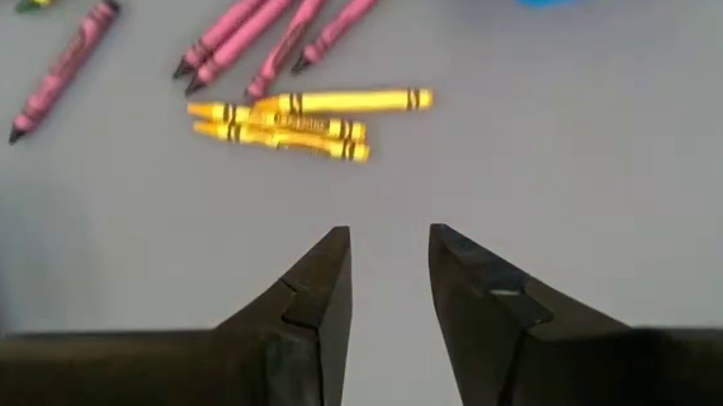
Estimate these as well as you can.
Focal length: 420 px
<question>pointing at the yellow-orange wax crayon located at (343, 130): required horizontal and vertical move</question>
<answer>0.013m to the left, 0.003m up</answer>
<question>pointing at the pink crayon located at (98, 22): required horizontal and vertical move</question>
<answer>0.130m to the left, 0.057m up</answer>
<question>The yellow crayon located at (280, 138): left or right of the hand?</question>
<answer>Left</answer>
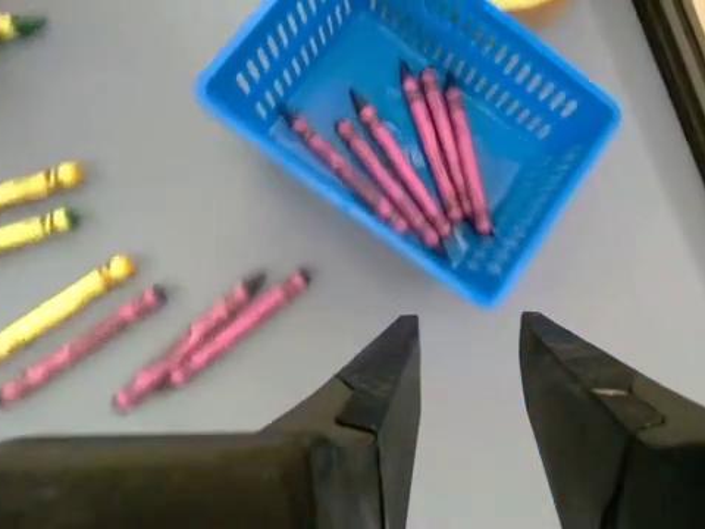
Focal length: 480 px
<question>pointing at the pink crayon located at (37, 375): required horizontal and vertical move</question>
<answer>0.188m to the left, 0.070m down</answer>
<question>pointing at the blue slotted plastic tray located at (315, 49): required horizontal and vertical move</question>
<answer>0.065m to the left, 0.072m up</answer>
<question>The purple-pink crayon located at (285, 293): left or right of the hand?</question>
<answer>Left</answer>
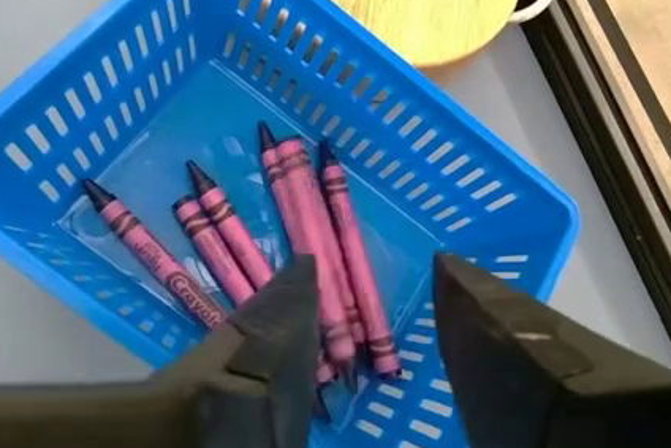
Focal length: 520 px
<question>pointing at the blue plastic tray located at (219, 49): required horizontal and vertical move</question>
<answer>0.051m to the left, 0.039m up</answer>
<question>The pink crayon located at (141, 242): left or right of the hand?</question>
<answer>Left</answer>
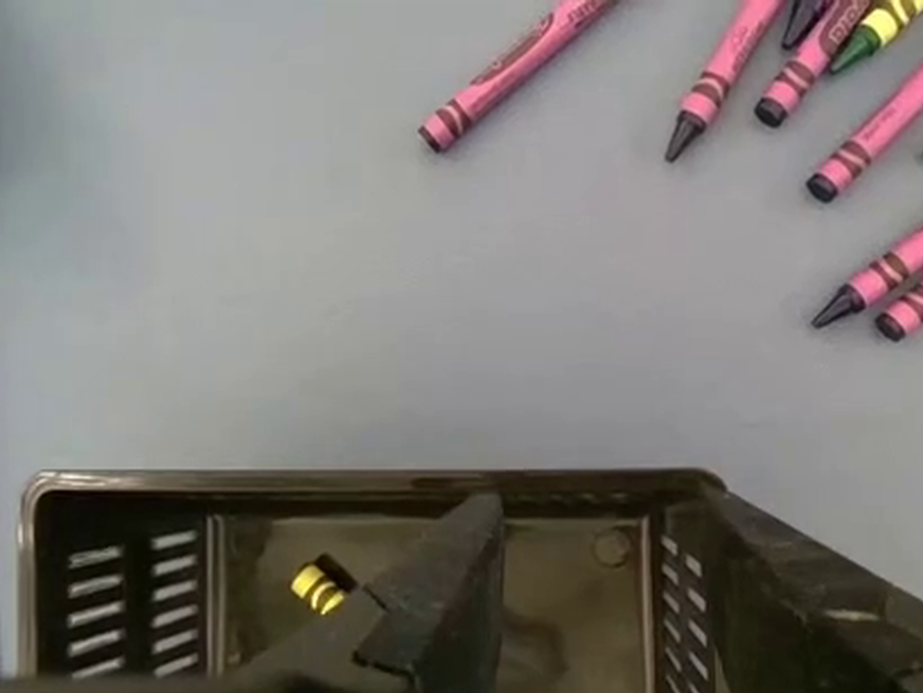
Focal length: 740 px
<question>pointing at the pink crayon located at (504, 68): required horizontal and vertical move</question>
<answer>0.019m to the left, 0.070m up</answer>
